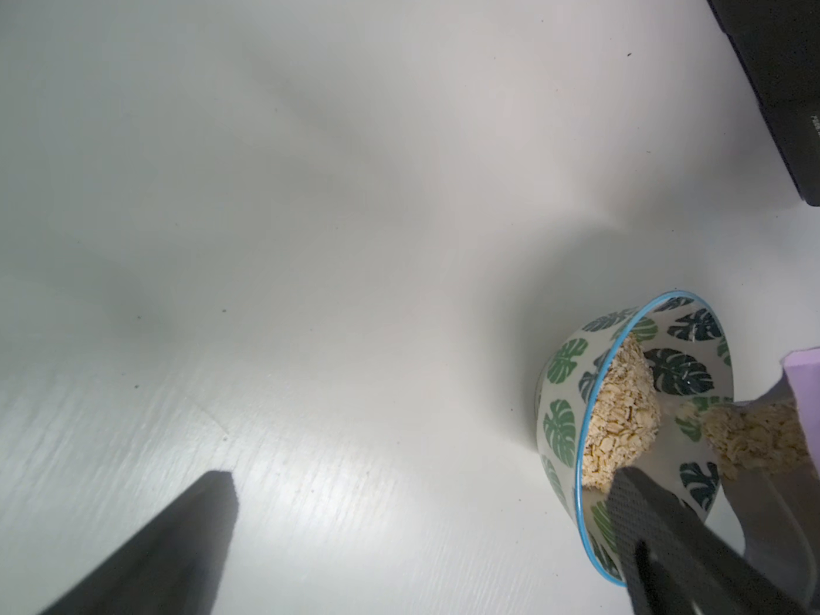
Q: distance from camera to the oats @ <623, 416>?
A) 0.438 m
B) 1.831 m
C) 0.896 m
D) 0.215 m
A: D) 0.215 m
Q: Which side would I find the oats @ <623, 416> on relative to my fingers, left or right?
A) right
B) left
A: A) right
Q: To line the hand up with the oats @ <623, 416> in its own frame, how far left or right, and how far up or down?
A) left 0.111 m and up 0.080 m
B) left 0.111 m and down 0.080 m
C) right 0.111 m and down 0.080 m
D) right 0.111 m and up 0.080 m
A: C) right 0.111 m and down 0.080 m
